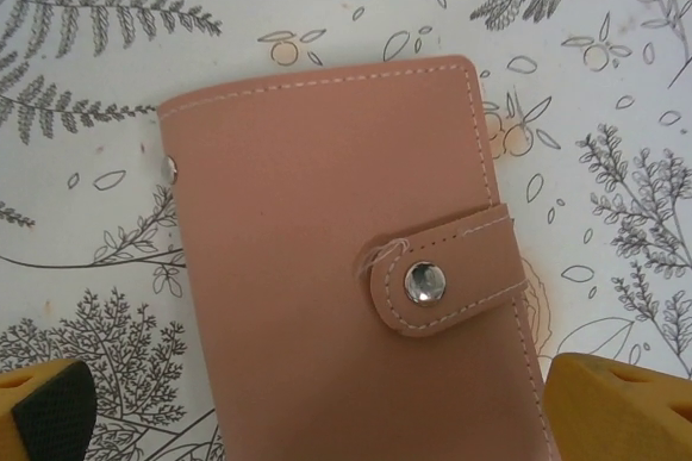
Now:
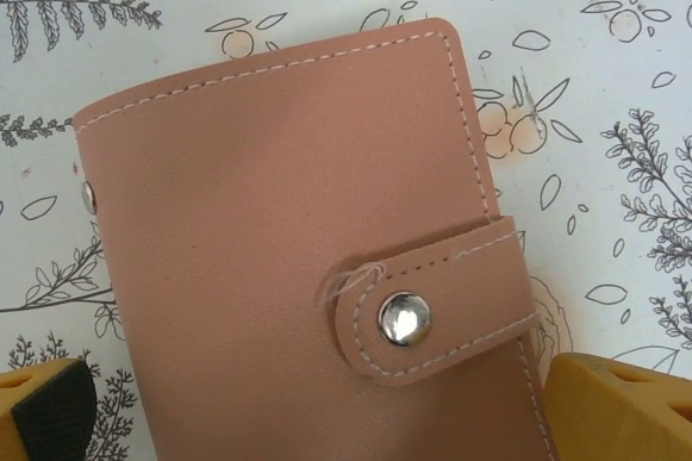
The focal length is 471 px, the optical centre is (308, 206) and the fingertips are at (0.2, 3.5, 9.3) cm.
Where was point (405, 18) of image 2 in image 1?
[423, 42]
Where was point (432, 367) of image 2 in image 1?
[448, 322]
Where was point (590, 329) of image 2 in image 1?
[564, 302]
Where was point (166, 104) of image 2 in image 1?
[237, 101]
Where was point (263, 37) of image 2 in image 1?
[306, 48]
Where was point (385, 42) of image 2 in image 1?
[419, 69]
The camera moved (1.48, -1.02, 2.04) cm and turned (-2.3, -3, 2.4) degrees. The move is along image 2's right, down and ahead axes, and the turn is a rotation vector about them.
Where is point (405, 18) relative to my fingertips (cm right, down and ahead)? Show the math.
In image 1: (423, 42)
Lens distortion: small
With the camera's turn undone = (423, 42) rotated by (2.3, 3, -2.4) degrees = (444, 13)
Shift in x = 444 − 405 = 39 px
Pixels from centre = 444 − 308 = 136 px
Depth = (focal length × move right − pixels from centre × move ahead) ÷ shift = (471 × 1.48 − 136 × 2.04) ÷ 39 = (697.08 − 277.44) ÷ 39 = 419.64 ÷ 39 = 10.8 cm
Right of the camera = (x − centre x) × depth ÷ focal length = (405 − 308) × 10.8 ÷ 471 = 2.2 cm
Down from the camera = (y − centre y) × depth ÷ focal length = (18 − 206) × 10.8 ÷ 471 = -4.3 cm
Offset = (right, down, depth) − fingertips = (2.2, -4.3, 10.8) − (0.2, 3.5, 9.3) = (2.0, -7.8, 1.5) cm
Is that point where the fingertips would close? no
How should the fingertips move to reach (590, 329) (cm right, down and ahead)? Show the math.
In image 1: (564, 302)
Lens distortion: small
With the camera's turn undone = (564, 302) rotated by (2.3, 3, -2.4) degrees = (598, 274)
Shift in y = 274 − 329 = -55 px
Pixels from centre = 274 − 206 = 68 px
Depth = (focal length × move down − pixels from centre × move ahead) ÷ shift = (471 × (-1.02) − 68 × 2.04) ÷ (-55) = (-480.42 − 138.72) ÷ (-55) = -619.14 ÷ (-55) = 11.3 cm
Right of the camera = (x − centre x) × depth ÷ focal length = (590 − 308) × 11.3 ÷ 471 = 6.8 cm
Down from the camera = (y − centre y) × depth ÷ focal length = (329 − 206) × 11.3 ÷ 471 = 3.0 cm
Offset = (right, down, depth) − fingertips = (6.8, 3.0, 11.3) − (0.2, 3.5, 9.3) = (6.6, -0.5, 2.0) cm
Is that point where the fingertips would close? no
